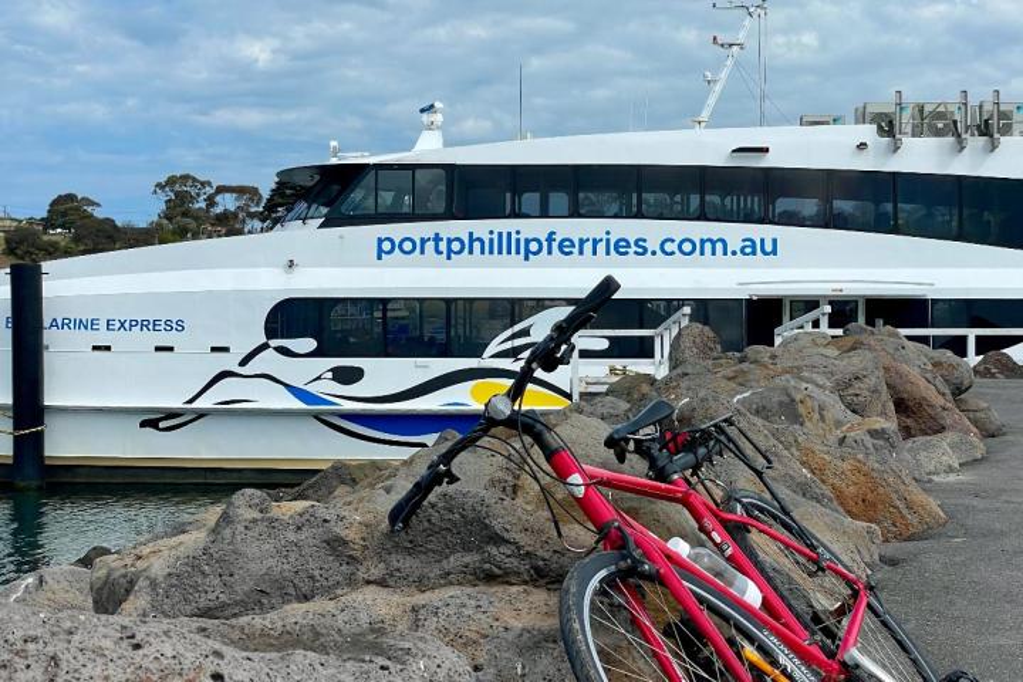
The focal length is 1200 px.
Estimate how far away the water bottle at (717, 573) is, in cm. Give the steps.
Edges: (674, 537), (762, 600)
Actual size ≈ 29.9 cm
Size in the image = √((762 − 674)² + (600 − 537)²) = 108 px
Distance = focal length × actual size / size in the image = 1200 × 29.9 / 108 = 332.2 cm
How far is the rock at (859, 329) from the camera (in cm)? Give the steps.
Edges: (842, 330), (876, 328)
Actual size ≈ 37.7 cm
Size in the image = √((876 − 842)² + (330 − 328)²) = 34 px
Distance = focal length × actual size / size in the image = 1200 × 37.7 / 34 = 1330.6 cm
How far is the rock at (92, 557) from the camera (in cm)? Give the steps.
Edges: (78, 566), (107, 546)
Actual size ≈ 27.2 cm
Size in the image = √((107 − 78)² + (566 − 546)²) = 35 px
Distance = focal length × actual size / size in the image = 1200 × 27.2 / 35 = 932.6 cm
